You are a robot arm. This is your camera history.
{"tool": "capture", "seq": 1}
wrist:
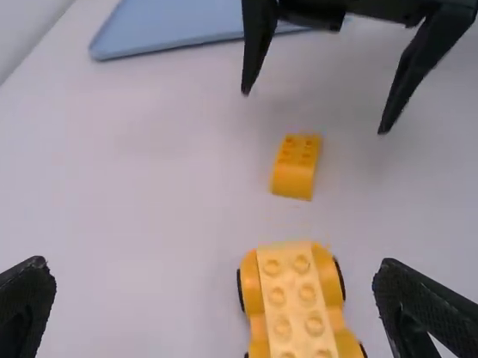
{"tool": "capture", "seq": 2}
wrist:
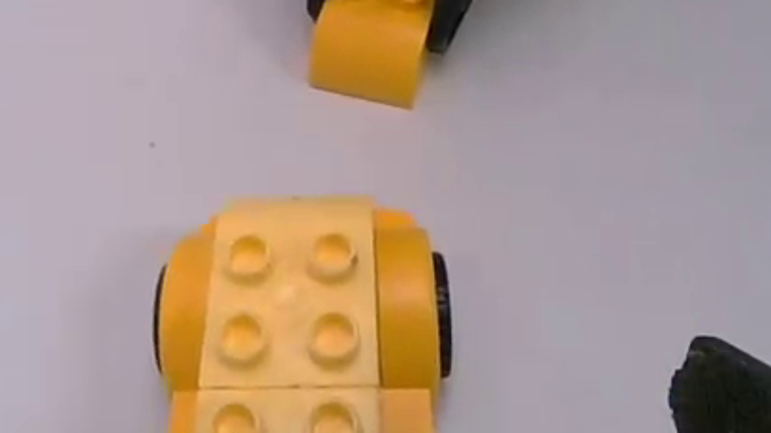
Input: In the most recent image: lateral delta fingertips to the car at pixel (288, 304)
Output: The sideways correction needed to align the end effector with the car at pixel (288, 304) is 5mm to the left.
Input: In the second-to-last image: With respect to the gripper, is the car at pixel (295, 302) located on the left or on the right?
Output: Relative to the gripper, the car at pixel (295, 302) is on the right.
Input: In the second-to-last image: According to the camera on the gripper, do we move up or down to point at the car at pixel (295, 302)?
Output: In image space, the end effector points at the car at pixel (295, 302) after moving down.
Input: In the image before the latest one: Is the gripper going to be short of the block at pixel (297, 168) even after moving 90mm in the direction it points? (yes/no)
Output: Yes
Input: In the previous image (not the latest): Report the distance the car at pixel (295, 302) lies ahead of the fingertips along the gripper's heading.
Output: Along the tool axis, the car at pixel (295, 302) sits beyond the tool tip by 54mm.
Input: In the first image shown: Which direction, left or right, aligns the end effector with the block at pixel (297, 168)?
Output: The lateral correction needed for the block at pixel (297, 168) is to the right.
